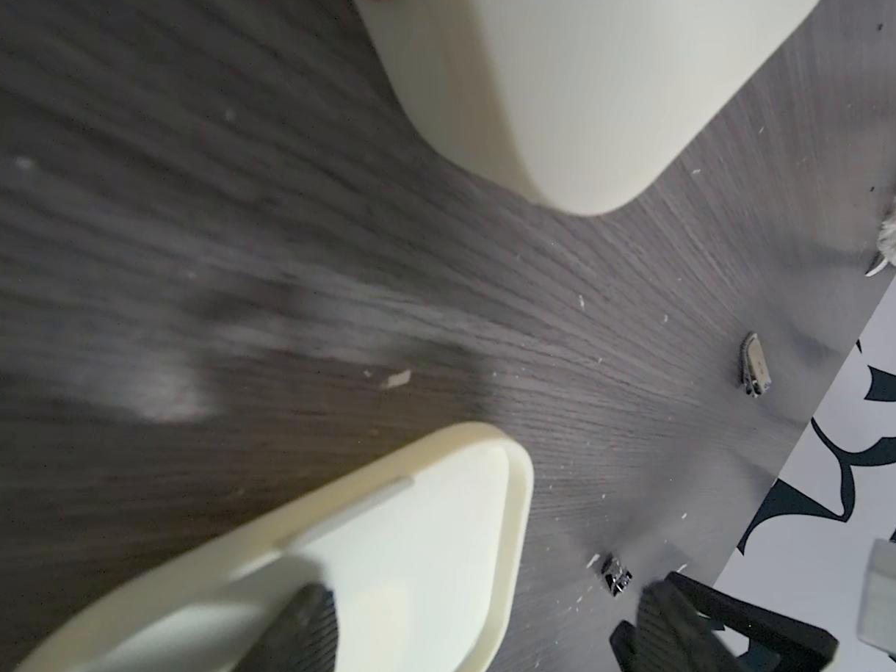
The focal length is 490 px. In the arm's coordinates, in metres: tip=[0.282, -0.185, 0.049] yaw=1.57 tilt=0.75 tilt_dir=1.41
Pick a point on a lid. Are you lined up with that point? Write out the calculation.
Lid: at (407, 536)
Spot straight below the gripper: (401, 530)
Gap right in the image ~ 0.002 m
Gap up in the image ~ -0.004 m
Image right, in the arm's axes = (cos(yaw), sin(yaw)) = (cos(1.57), sin(1.57)) = (0.001, 1.000)
Image up, in the arm's axes = (-sin(yaw), cos(yaw)) = (-1.000, 0.001)
Move = gap right * image right + gap up * image up = 0.002 * (0.001, 1.000) + (-0.004) * (-1.000, 0.001) = (0.004, 0.002) m
Target = tip + move = (0.282, -0.185) + (0.004, 0.002) = (0.286, -0.183) m
Distance to move = sqrt(0.004**2 + 0.002**2) = 0.004 m
Lined up (within 0.02 m)? 0.004 < 0.02, so yes
